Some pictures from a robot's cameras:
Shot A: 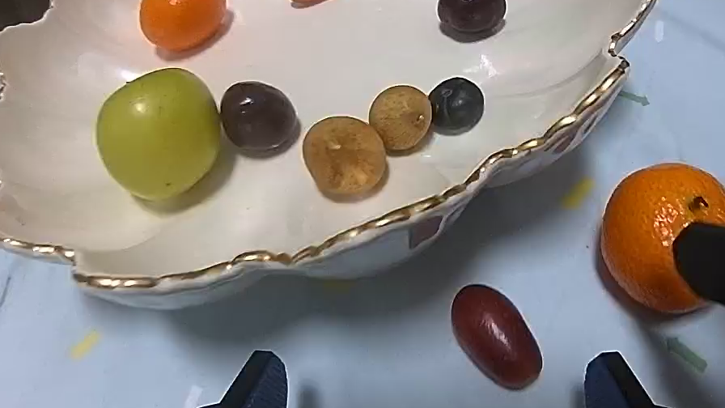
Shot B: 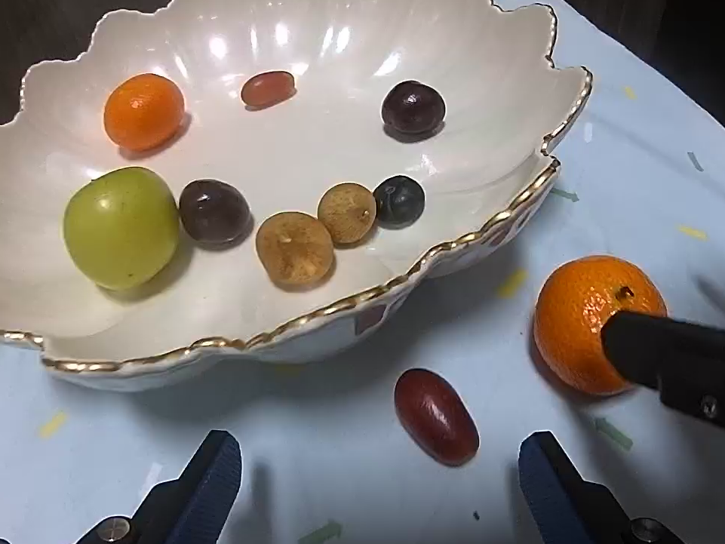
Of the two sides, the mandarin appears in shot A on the right.
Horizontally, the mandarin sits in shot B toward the right.
